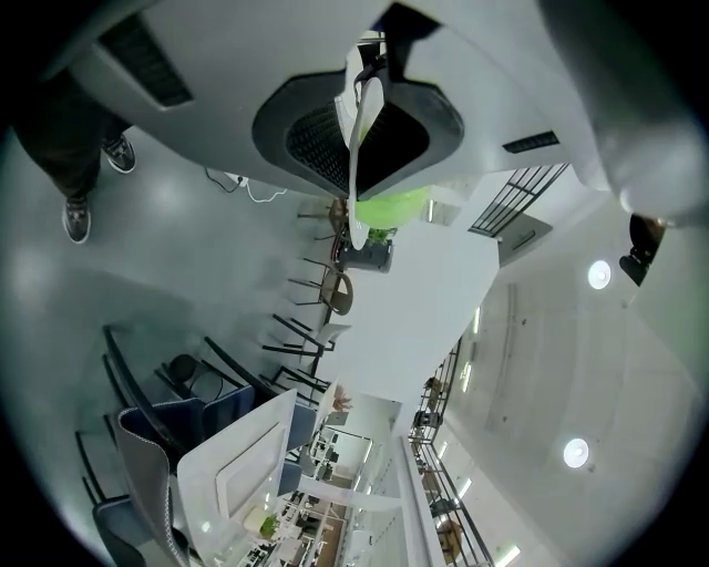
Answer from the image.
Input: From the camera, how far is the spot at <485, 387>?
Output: about 13.2 feet
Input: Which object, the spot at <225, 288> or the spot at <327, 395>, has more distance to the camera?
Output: the spot at <327, 395>
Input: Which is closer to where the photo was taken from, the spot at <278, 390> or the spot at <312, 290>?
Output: the spot at <278, 390>
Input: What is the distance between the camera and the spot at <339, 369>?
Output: about 9.7 feet
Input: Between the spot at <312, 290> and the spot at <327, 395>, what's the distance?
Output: about 4.8 feet
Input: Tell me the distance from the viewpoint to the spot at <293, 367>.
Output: about 7.3 feet
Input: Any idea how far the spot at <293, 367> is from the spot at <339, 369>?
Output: about 3.5 feet
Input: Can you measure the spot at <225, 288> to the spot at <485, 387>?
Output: about 22.5 feet
